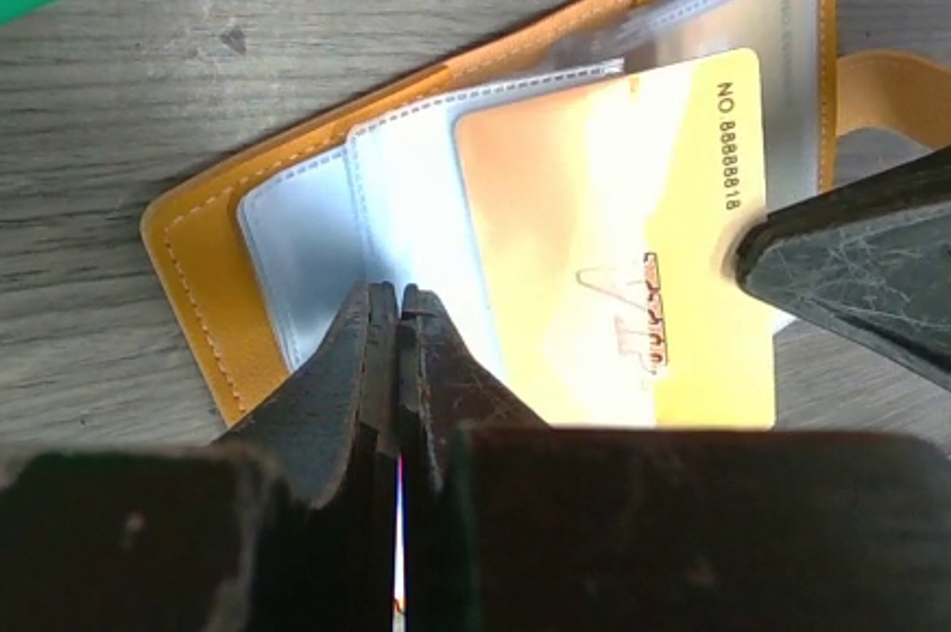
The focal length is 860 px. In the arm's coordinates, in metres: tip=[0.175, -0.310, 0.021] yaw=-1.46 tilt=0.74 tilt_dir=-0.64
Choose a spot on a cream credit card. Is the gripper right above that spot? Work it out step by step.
Cream credit card: pixel (614, 190)
Where the gripper would land: (371, 287)
Gap right in the image ≈ 0.040 m
Gap up in the image ≈ 0.016 m
Image right, in the arm's axes = (cos(yaw), sin(yaw)) = (cos(-1.46), sin(-1.46)) = (0.111, -0.994)
Image up, in the arm's axes = (-sin(yaw), cos(yaw)) = (0.994, 0.111)
Move = gap right · image right + gap up · image up = 0.040 · (0.111, -0.994) + 0.016 · (0.994, 0.111) = (0.020, -0.038) m
Target = tip + move = (0.175, -0.310) + (0.020, -0.038) = (0.195, -0.348) m
Length of the move = √(0.020² + (-0.038)²) = 0.043 m
Lined up (within 0.02 m)? 0.043 ≥ 0.02, so no
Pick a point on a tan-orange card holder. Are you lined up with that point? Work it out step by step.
Tan-orange card holder: pixel (899, 92)
Where the gripper would land: (371, 287)
Gap right in the image ≈ 0.133 m
Gap up in the image ≈ 0.022 m
Image right, in the arm's axes = (cos(yaw), sin(yaw)) = (cos(-1.46), sin(-1.46)) = (0.111, -0.994)
Image up, in the arm's axes = (-sin(yaw), cos(yaw)) = (0.994, 0.111)
Move = gap right · image right + gap up · image up = 0.133 · (0.111, -0.994) + 0.022 · (0.994, 0.111) = (0.037, -0.130) m
Target = tip + move = (0.175, -0.310) + (0.037, -0.130) = (0.212, -0.440) m
Length of the move = √(0.037² + (-0.130)²) = 0.135 m
Lined up (within 0.02 m)? 0.135 ≥ 0.02, so no
